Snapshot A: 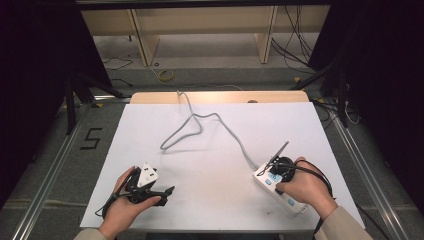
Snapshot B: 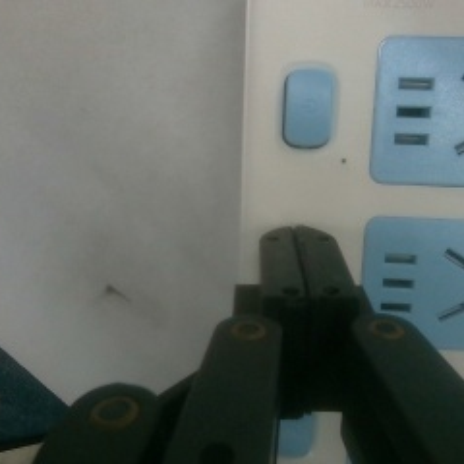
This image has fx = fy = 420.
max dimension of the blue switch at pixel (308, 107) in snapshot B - 2 cm.
